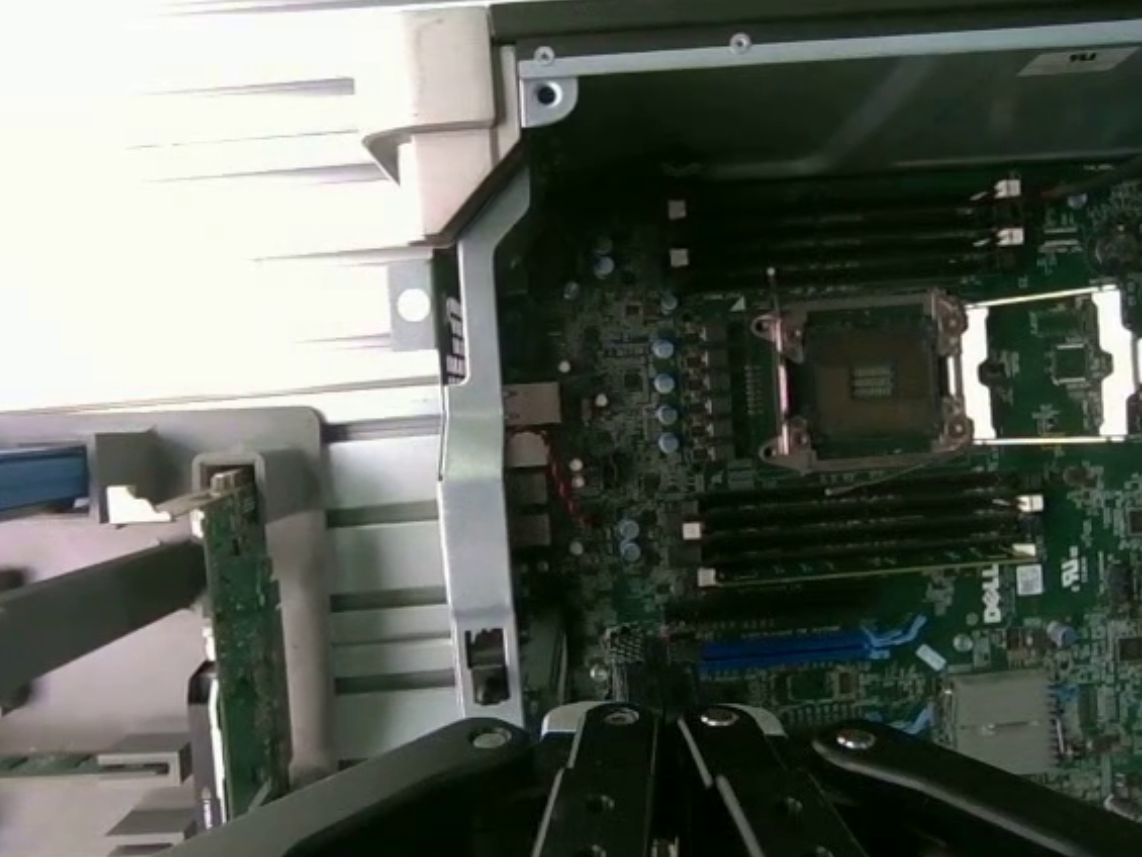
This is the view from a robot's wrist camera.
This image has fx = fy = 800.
Query: To pick up the CPU socket at [868, 366], how wide is it across?
Result: About 3.2 in across.
